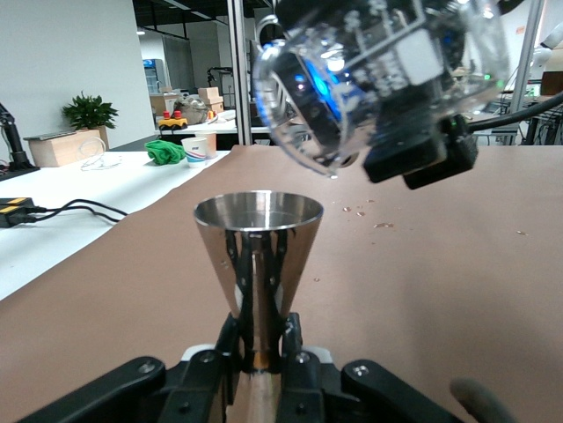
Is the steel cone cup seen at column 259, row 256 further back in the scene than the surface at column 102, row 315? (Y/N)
N
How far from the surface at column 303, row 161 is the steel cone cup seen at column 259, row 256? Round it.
I get 10 centimetres.
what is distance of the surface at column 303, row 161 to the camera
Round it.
About 19 centimetres from the camera.
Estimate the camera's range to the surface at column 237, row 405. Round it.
I'd estimate 17 centimetres.
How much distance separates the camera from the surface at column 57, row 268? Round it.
I'd say 48 centimetres.
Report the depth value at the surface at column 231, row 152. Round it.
It's about 120 centimetres away.
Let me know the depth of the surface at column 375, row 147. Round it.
18 centimetres.
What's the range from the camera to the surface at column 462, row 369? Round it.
Around 29 centimetres.
